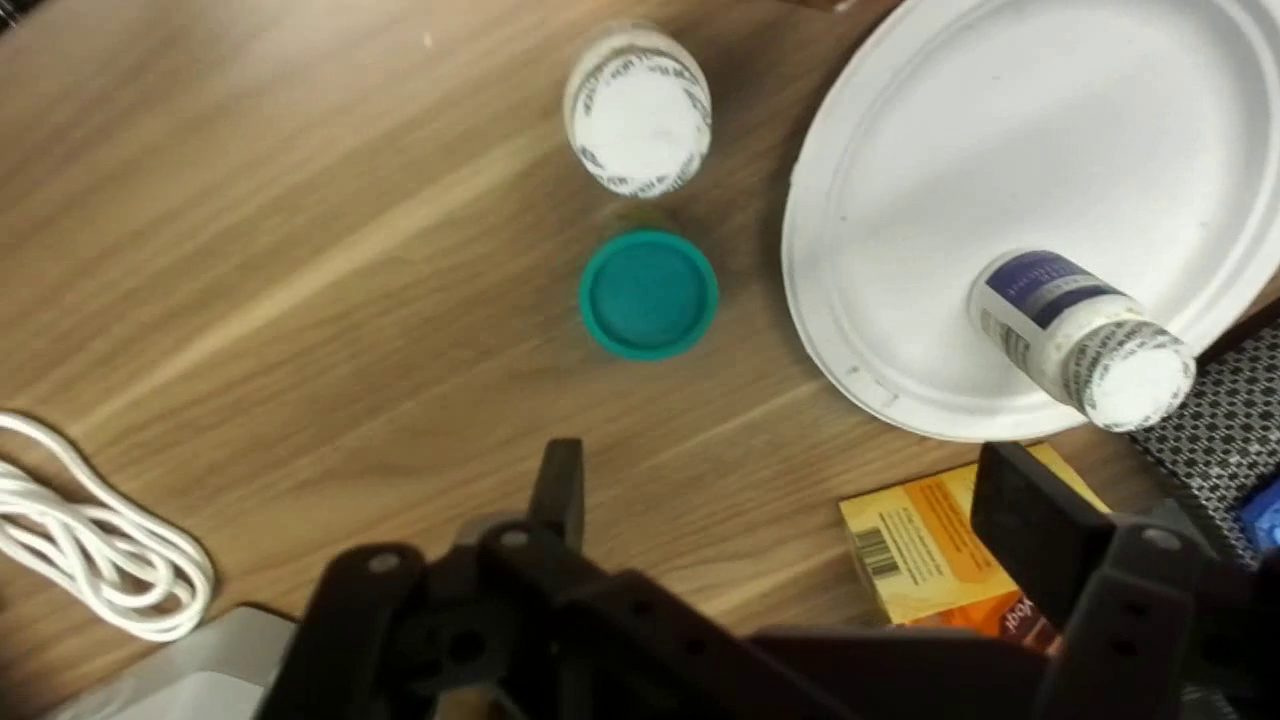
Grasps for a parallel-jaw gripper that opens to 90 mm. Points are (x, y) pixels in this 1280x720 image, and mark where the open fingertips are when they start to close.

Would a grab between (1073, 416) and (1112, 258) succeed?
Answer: Yes

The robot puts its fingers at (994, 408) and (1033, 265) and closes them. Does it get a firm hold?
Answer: No

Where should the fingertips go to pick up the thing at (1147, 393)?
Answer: [[1016, 402], [1158, 276]]

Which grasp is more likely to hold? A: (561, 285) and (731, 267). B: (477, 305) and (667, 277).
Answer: A

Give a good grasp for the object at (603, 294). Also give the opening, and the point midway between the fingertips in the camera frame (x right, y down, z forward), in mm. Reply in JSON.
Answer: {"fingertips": [[556, 278], [735, 255]], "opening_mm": 72, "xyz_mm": [1, -39, 290]}

